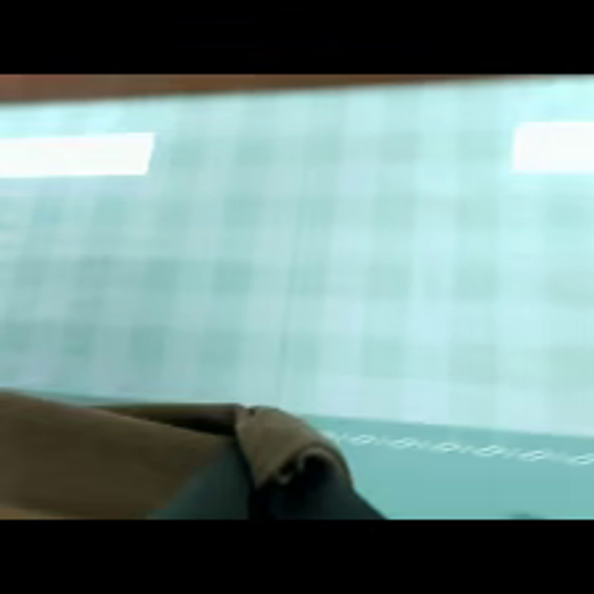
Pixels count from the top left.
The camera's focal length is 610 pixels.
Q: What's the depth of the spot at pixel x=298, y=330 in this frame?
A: Approx. 59.1 cm.
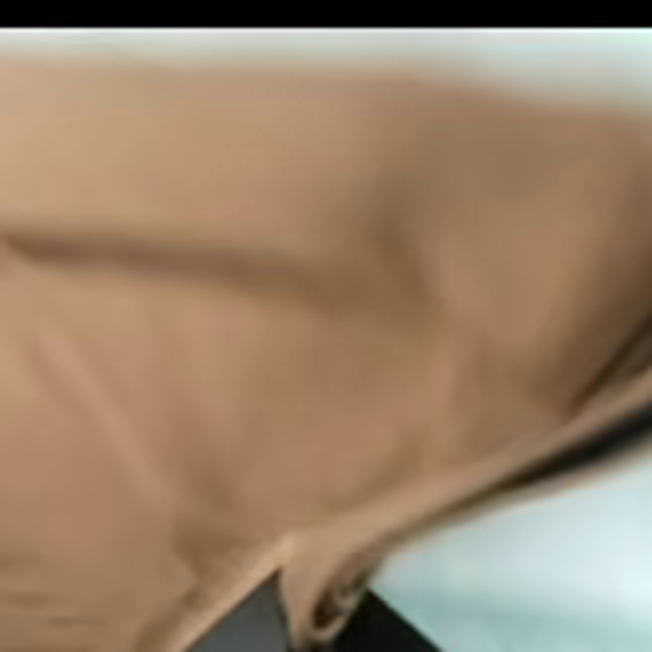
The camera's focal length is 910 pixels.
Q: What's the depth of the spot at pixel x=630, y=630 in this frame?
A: Approx. 27.4 cm.
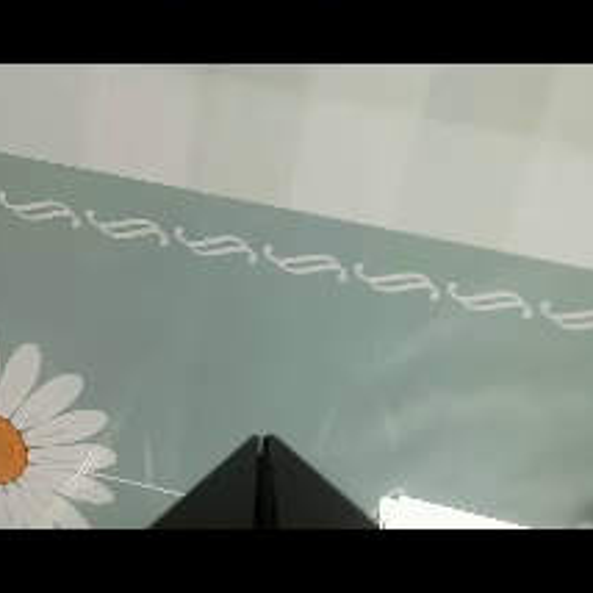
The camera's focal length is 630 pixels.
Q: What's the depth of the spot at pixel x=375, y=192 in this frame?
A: Approx. 24.0 cm.
